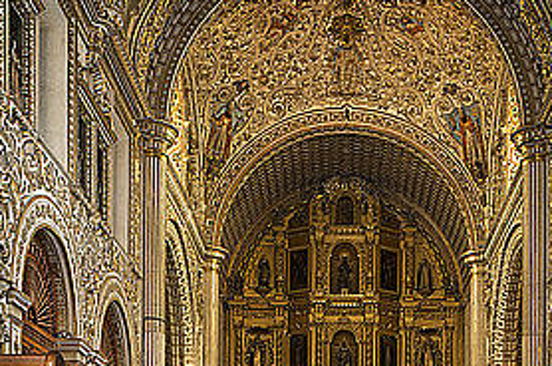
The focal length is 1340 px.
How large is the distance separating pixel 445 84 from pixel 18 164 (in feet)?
53.6

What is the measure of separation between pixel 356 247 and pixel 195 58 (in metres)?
11.6

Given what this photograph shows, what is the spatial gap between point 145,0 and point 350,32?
27.3ft

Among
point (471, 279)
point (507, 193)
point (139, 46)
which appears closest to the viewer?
point (139, 46)

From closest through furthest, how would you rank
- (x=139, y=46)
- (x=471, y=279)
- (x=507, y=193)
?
1. (x=139, y=46)
2. (x=507, y=193)
3. (x=471, y=279)

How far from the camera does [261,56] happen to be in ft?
92.7

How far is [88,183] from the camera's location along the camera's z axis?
17.6 metres

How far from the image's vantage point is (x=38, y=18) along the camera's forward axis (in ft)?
49.8

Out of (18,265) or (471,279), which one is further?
(471,279)

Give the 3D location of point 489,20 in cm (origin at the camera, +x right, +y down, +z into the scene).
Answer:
(342, -260, 2138)

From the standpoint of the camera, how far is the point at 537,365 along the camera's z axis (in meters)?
20.8

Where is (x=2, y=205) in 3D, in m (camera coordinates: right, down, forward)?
(-2.59, 0.22, 12.90)

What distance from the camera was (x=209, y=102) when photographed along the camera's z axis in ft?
94.2

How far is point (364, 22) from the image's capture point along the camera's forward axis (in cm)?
2753

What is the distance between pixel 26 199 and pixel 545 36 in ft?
32.4

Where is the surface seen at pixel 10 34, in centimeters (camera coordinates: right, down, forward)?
(-276, -154, 1414)

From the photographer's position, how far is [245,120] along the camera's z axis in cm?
3001

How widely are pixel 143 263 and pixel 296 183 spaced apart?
15.5m

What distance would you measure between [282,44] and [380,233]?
34.5ft

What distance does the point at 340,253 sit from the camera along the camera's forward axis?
37515 mm

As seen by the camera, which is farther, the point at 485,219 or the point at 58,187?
the point at 485,219

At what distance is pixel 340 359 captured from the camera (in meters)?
37.3

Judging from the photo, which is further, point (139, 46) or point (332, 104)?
point (332, 104)
